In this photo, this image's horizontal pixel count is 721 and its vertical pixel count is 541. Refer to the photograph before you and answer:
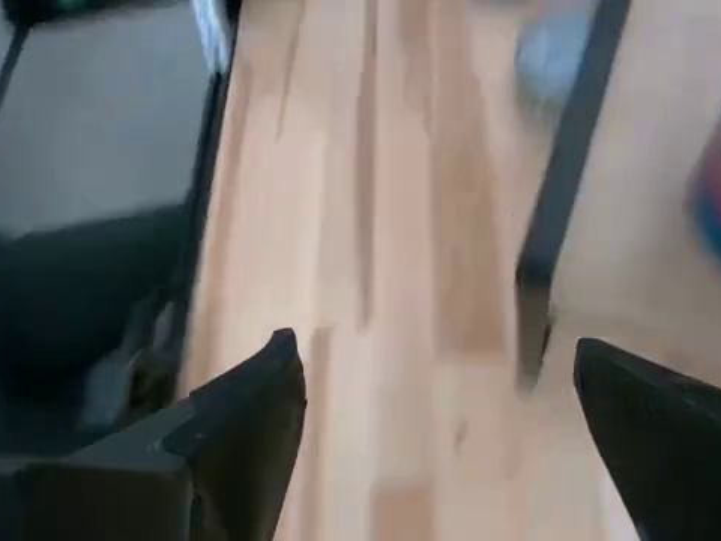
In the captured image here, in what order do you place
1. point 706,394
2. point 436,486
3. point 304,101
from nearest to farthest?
1. point 706,394
2. point 436,486
3. point 304,101

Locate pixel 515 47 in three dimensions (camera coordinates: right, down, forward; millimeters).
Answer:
(128, -184, 392)

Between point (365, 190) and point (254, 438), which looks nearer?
point (254, 438)

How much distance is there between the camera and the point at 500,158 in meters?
0.358

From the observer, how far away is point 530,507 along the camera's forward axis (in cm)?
26.5

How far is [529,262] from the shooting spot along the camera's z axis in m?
0.141

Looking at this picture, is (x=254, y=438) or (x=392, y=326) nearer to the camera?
(x=254, y=438)

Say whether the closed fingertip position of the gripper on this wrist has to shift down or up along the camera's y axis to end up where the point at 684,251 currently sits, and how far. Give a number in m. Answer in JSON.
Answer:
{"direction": "up", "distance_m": 0.025}

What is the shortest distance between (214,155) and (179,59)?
158mm

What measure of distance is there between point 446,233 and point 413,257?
2.9 centimetres

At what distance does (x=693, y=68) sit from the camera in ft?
0.600

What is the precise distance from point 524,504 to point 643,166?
195 millimetres

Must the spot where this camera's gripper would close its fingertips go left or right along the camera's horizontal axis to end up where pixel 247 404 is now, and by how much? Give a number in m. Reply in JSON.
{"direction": "left", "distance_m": 0.036}

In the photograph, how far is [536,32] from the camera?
0.376 meters

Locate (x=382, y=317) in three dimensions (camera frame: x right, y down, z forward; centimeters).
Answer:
(1.6, 3.2, 33.4)

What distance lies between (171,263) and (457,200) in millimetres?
234

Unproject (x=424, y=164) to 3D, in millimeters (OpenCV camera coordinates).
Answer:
(50, -82, 374)

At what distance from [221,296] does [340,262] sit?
0.094 metres

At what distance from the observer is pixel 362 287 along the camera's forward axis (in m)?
0.346

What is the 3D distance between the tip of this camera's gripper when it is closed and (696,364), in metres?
0.092

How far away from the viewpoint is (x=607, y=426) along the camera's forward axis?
0.089m

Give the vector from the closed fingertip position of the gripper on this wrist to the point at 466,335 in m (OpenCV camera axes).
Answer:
(0.050, 0.023, 0.205)

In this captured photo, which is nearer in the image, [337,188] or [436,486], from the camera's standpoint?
[436,486]

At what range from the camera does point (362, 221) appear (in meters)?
0.368

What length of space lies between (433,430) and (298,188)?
213 mm

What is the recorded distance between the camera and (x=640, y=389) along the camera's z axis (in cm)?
7.8

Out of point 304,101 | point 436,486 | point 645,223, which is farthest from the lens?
point 304,101
